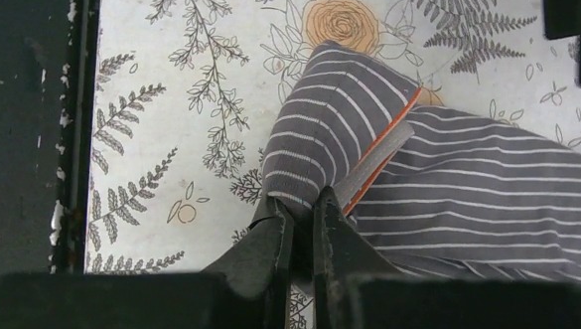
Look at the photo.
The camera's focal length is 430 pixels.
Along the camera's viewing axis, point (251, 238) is 10.0 cm out.
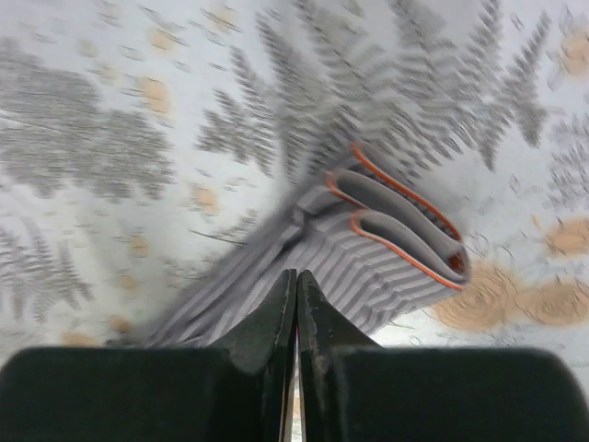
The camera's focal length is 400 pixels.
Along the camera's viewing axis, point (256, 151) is 19.8 cm out.
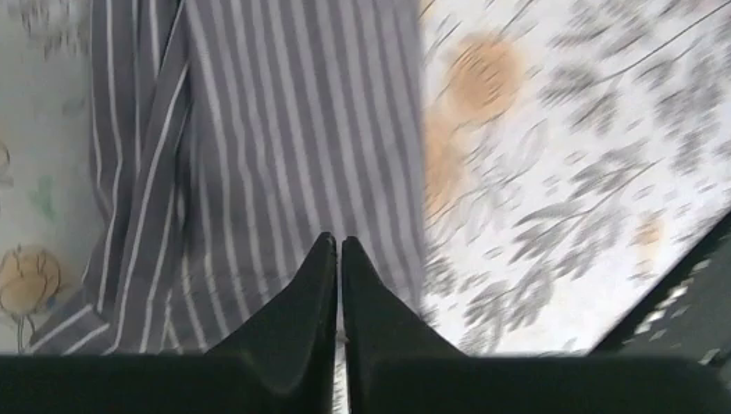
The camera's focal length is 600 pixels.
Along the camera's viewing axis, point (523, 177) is 21.6 cm out.
